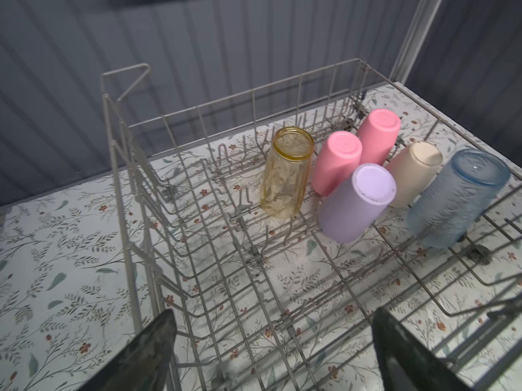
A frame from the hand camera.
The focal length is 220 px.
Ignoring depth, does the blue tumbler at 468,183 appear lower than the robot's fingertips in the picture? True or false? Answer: False.
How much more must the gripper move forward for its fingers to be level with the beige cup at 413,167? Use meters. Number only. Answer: 0.267
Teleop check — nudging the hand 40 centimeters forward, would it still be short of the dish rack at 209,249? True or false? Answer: False.
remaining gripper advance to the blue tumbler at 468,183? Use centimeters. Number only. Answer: 19.8
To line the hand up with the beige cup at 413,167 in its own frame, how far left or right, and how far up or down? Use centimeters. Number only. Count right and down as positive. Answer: [22.8, 3.2]
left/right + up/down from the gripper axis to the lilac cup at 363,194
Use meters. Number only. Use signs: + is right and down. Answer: [0.120, 0.039]
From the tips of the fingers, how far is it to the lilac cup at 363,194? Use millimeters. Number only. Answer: 230
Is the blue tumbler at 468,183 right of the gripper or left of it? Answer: right
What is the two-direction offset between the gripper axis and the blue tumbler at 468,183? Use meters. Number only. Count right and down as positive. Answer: [0.257, 0.028]
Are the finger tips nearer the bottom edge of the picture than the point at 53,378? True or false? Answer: False.
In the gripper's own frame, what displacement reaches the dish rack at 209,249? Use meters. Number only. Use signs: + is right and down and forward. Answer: [-0.119, 0.186, 0.273]
